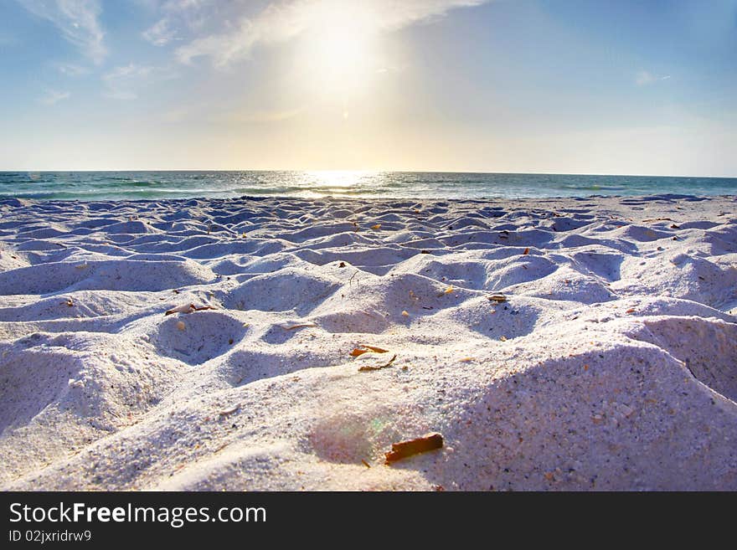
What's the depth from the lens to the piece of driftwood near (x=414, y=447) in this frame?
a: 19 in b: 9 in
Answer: a: 19 in
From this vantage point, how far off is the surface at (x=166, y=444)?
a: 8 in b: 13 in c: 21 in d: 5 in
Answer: c: 21 in
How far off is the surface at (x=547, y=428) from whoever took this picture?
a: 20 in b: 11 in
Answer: a: 20 in
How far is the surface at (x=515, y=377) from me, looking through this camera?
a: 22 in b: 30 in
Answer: a: 22 in
